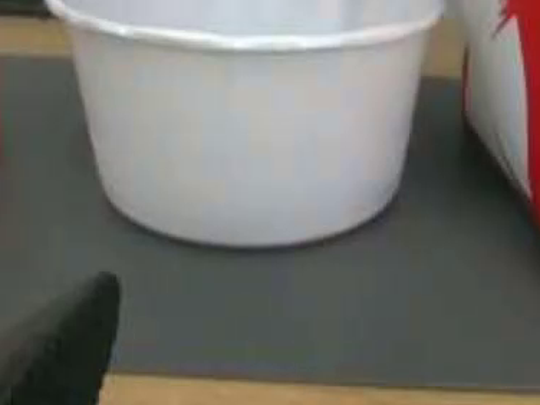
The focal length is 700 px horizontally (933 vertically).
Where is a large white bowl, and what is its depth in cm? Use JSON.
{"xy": [247, 79], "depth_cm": 33.2}
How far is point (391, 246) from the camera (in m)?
0.402
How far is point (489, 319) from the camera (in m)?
0.346
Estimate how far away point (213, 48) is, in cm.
31.6
